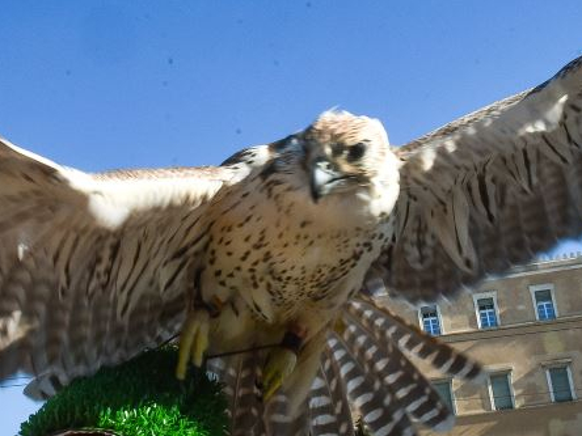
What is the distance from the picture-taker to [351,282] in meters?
3.64

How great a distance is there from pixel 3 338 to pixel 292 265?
3.27 ft

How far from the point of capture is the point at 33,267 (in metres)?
2.88

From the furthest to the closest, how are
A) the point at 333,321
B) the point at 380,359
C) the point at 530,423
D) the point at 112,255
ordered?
the point at 530,423 > the point at 380,359 > the point at 333,321 > the point at 112,255

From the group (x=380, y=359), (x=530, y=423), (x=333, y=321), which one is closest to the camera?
(x=333, y=321)

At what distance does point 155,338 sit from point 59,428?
105 centimetres

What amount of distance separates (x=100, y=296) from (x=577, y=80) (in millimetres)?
2163

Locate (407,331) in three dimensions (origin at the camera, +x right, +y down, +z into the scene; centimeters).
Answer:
(56, 55, 478)

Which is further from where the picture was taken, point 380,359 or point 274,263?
point 380,359

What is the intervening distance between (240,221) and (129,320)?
51 centimetres

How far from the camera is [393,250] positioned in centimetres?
428

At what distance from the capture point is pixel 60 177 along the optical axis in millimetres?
2657

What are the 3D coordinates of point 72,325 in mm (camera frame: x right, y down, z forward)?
(-712, 348, 3074)

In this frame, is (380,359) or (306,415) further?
(380,359)

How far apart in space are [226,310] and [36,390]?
2.26 feet

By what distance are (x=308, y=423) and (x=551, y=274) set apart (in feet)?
177

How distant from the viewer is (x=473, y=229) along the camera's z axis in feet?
14.3

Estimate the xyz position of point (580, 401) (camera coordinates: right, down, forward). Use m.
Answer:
(15.73, 9.94, 54.87)

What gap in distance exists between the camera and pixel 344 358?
4.80m

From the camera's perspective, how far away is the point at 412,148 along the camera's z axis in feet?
12.9

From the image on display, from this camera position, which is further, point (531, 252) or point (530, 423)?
point (530, 423)

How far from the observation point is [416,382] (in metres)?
4.68

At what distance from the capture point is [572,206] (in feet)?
14.5
